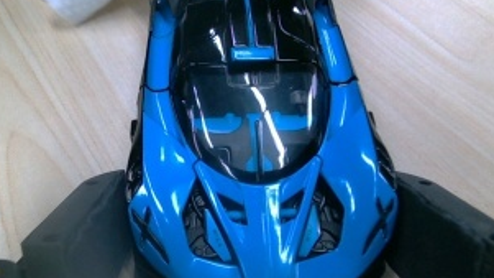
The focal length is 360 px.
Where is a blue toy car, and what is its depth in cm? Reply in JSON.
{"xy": [263, 201], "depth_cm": 8.5}
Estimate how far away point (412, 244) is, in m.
0.077
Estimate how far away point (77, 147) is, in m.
0.124
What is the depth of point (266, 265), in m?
0.083
